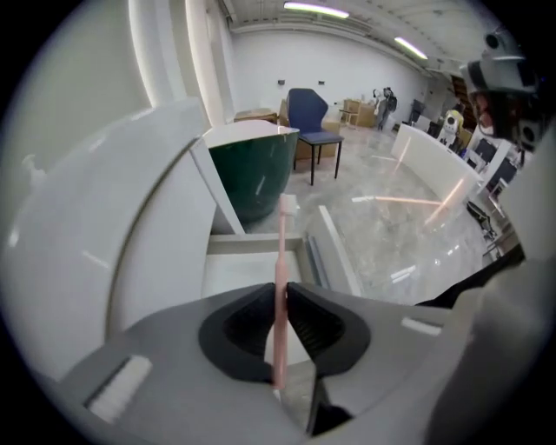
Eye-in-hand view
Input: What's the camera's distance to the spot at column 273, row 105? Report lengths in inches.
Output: That's 115 inches.
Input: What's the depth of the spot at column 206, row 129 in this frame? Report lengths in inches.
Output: Roughly 52 inches.
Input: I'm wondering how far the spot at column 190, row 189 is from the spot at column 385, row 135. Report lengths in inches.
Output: 183 inches
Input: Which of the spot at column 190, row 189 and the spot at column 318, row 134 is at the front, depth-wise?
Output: Pretty sure it's the spot at column 190, row 189.
